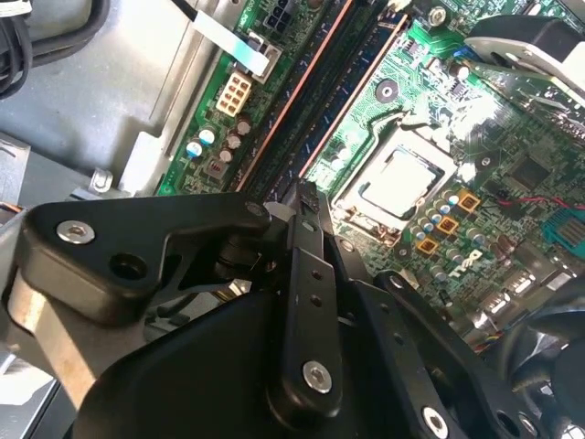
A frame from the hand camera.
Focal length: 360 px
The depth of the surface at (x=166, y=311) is 27 centimetres.
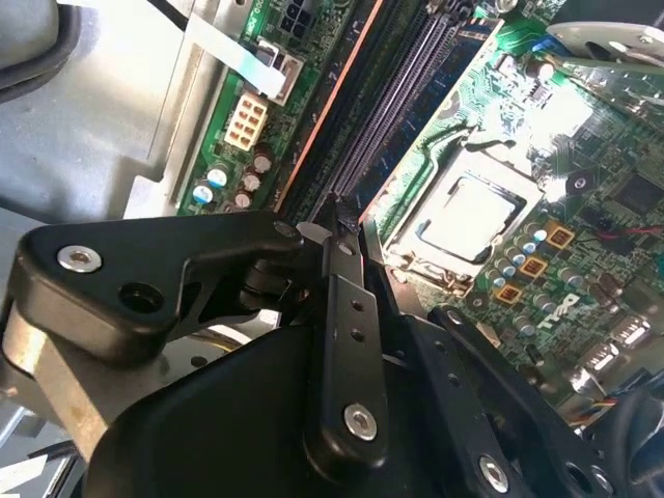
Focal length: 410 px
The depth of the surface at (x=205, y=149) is 17 centimetres.
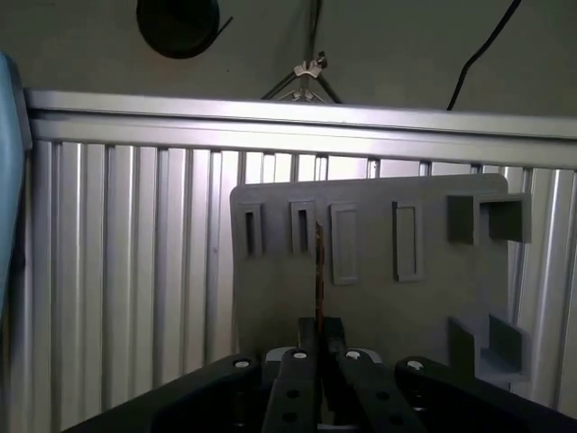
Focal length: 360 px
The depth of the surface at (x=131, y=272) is 27 centimetres.
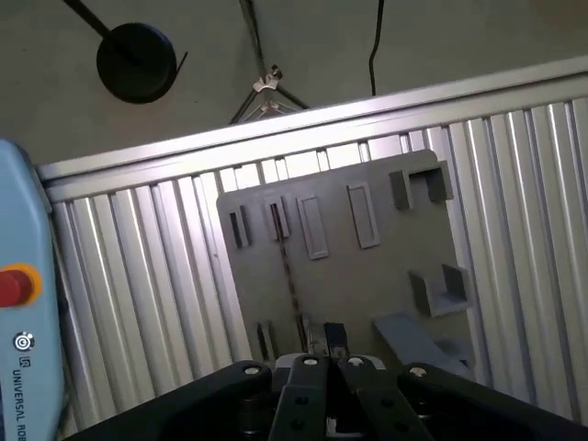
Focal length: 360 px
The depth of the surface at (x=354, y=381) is 10 centimetres.
